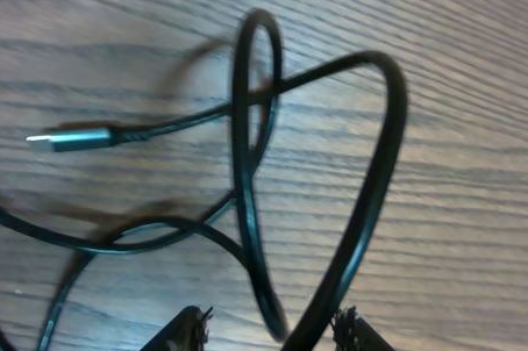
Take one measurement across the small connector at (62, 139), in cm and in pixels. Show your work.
Actual size ~ 3.4 cm
Edge pixels: (30, 143), (115, 133)
Size in the image = sqrt((115 - 30)**2 + (143 - 133)**2) = 86 px
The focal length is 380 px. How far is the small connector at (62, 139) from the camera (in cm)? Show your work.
Distance from the camera = focal length * actual size / size in the image = 380 * 3.4 / 86 = 15.0 cm
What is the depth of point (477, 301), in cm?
22.8
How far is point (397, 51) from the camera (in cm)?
18.5
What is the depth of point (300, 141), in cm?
18.2
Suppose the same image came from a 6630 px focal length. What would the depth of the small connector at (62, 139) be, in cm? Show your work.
Distance from the camera = focal length * actual size / size in the image = 6630 * 3.4 / 86 = 262.1 cm
